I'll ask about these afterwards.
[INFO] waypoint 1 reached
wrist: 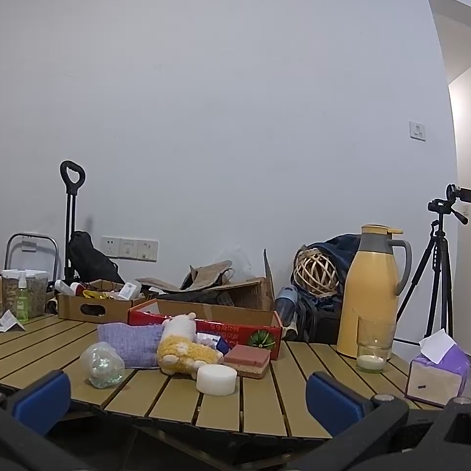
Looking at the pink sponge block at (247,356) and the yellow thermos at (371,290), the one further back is the yellow thermos.
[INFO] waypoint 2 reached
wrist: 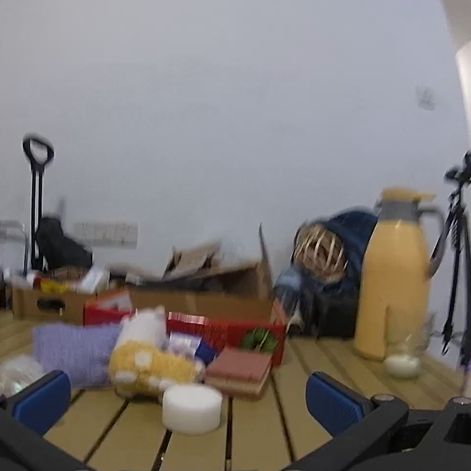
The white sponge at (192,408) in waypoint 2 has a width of 5.9 centimetres.
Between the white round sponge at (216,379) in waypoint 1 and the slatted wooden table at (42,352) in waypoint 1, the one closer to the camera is the white round sponge.
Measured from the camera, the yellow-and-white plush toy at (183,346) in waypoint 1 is 58.5 centimetres away.
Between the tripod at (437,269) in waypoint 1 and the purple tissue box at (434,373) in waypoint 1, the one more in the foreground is the purple tissue box.
